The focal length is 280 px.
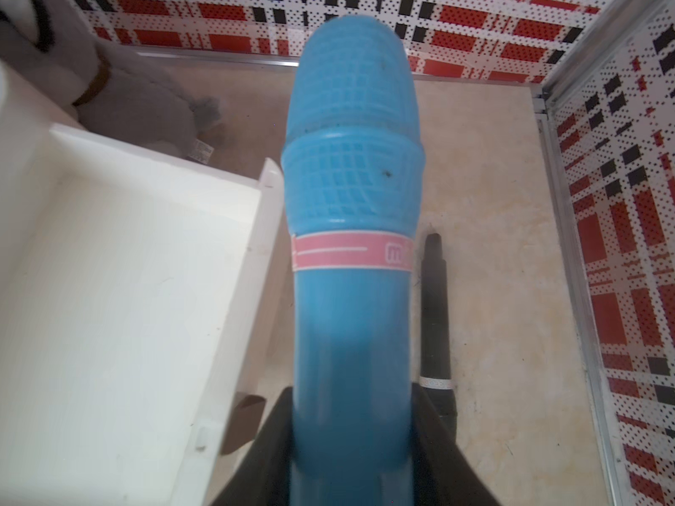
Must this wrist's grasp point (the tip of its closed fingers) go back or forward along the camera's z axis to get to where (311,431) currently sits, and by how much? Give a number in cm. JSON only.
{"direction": "back", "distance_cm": 2.4}

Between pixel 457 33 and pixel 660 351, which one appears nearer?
pixel 660 351

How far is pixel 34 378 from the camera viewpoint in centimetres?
16.5

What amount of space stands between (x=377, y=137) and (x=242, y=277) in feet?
0.357

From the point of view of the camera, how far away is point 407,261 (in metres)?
0.079

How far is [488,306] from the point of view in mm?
377

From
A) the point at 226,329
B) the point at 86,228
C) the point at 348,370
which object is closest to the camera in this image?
the point at 348,370

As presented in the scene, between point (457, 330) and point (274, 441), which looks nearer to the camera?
point (274, 441)

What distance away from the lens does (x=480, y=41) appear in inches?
16.53

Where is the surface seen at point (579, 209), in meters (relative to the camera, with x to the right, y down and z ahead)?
(0.366, -0.061, 0.413)

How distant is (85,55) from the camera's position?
10.46 inches

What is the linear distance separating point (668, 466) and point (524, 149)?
41.3cm

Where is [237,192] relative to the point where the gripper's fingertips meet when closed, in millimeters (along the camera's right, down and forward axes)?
(-63, -83, 75)

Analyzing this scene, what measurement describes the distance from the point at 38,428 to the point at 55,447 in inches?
0.53

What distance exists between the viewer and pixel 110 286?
0.587ft

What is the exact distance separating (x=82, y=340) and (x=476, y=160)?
494mm

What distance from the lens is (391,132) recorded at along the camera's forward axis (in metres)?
0.077

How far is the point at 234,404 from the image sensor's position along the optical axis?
147 mm

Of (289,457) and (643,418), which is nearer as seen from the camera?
(289,457)

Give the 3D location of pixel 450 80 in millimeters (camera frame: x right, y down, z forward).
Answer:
(197, -278, 481)

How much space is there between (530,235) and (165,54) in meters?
0.639

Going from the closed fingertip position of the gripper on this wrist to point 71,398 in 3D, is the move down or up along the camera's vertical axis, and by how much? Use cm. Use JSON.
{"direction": "down", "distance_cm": 2.6}

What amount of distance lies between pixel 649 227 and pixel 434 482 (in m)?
0.448

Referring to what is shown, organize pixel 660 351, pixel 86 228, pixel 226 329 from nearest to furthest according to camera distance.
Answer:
pixel 226 329
pixel 86 228
pixel 660 351

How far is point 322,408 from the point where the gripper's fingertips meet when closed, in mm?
30

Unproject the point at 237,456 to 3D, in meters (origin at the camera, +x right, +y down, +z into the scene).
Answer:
(-0.063, 0.120, 0.184)

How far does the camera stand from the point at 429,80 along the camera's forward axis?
0.484 m
